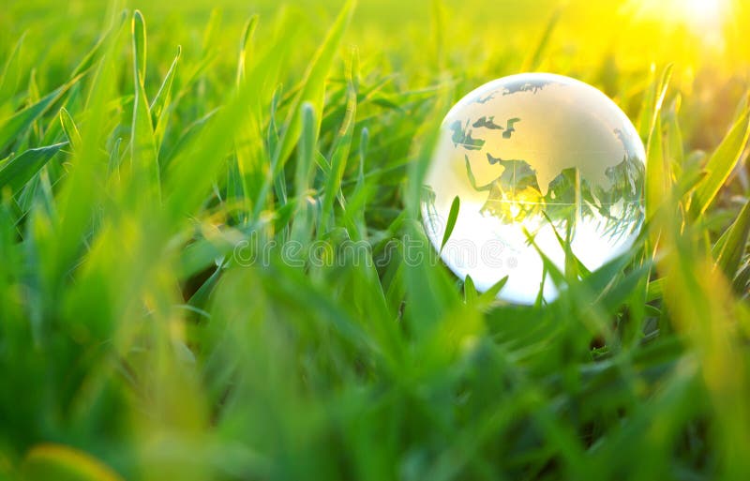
How far off is the globe in grass at column 534, row 182 from whoever took this picture in millimetres? No need to be exact.

391 millimetres

the globe in grass at column 534, row 182 how wide
Answer in millimetres. No need to be exact.

81 millimetres

